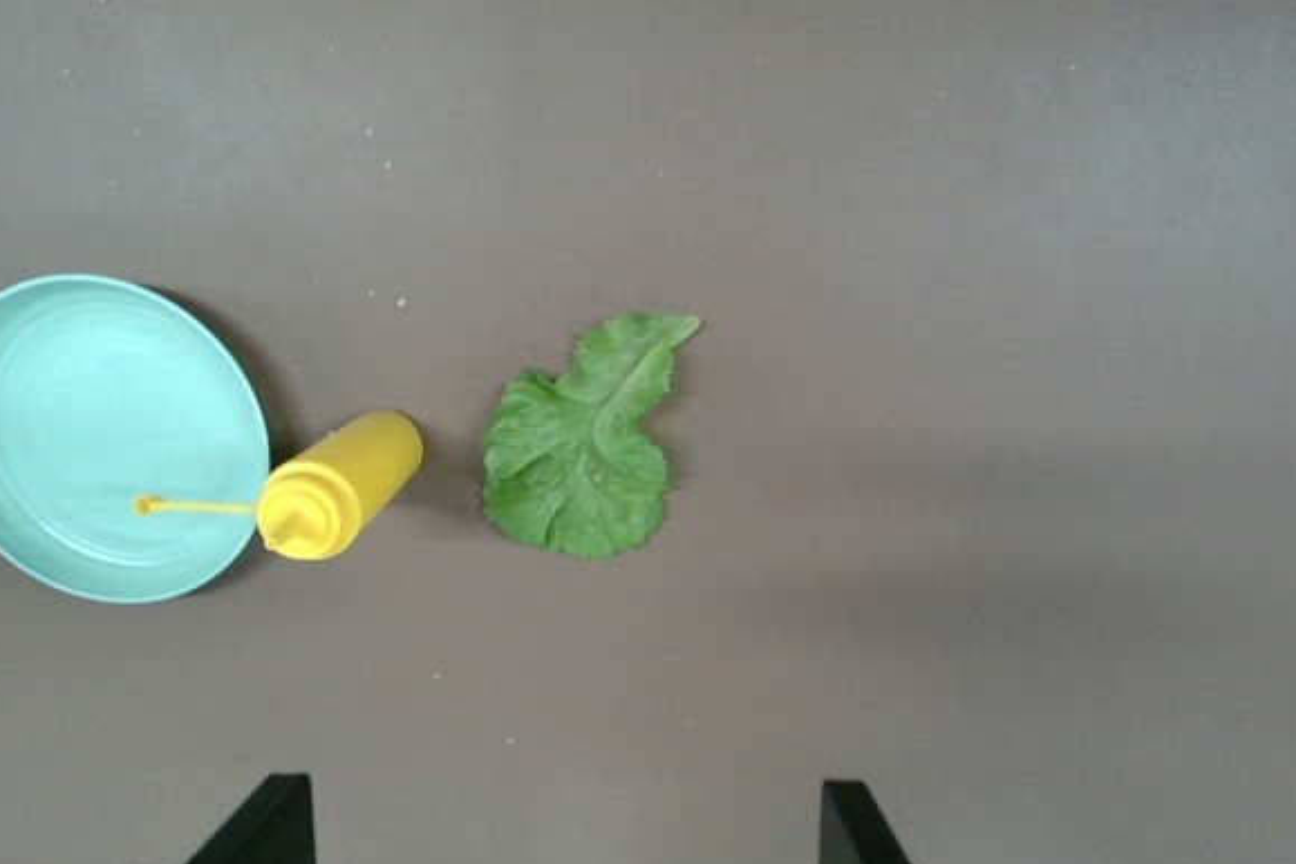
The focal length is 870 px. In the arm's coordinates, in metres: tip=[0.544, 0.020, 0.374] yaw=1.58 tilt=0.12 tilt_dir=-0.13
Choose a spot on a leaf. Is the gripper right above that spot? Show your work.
Leaf: at (574, 482)
Spot straight below the gripper: (617, 446)
Offset right in the picture ≈ -0.028 m
Offset up in the picture ≈ -0.025 m
Picture right, in the arm's axes = (cos(yaw), sin(yaw)) = (cos(1.58), sin(1.58)) = (-0.009, 1.000)
Picture up, in the arm's axes = (-sin(yaw), cos(yaw)) = (-1.000, -0.009)
Move = offset right · picture right + offset up · picture up = -0.028 · (-0.009, 1.000) + (-0.025) · (-1.000, -0.009) = (0.025, -0.028) m
New position = tip + move = (0.544, 0.020) + (0.025, -0.028) = (0.569, -0.008) m
Distance to move = √(0.025² + (-0.028)²) = 0.038 m
Lined up (within 0.02 m)? 0.038 ≥ 0.02, so no
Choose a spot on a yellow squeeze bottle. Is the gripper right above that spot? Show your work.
Yellow squeeze bottle: at (325, 493)
Spot straight below the gripper: (617, 446)
Offset right in the picture ≈ -0.129 m
Offset up in the picture ≈ 0.004 m
Picture right, in the arm's axes = (cos(yaw), sin(yaw)) = (cos(1.58), sin(1.58)) = (-0.009, 1.000)
Picture up, in the arm's axes = (-sin(yaw), cos(yaw)) = (-1.000, -0.009)
Move = offset right · picture right + offset up · picture up = -0.129 · (-0.009, 1.000) + 0.004 · (-1.000, -0.009) = (-0.003, -0.129) m
New position = tip + move = (0.544, 0.020) + (-0.003, -0.129) = (0.541, -0.109) m
Distance to move = √((-0.003)² + (-0.129)²) = 0.129 m
Lined up (within 0.02 m)? 0.129 ≥ 0.02, so no
